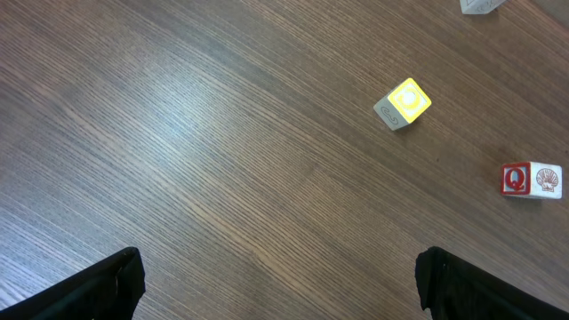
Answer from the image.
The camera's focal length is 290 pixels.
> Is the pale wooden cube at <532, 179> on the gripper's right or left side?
right
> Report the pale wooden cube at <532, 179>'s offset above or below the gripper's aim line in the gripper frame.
5.2 cm down
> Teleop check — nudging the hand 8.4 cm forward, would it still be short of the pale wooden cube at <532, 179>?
yes
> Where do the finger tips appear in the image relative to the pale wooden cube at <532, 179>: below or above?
below
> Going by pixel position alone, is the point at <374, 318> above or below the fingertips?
below
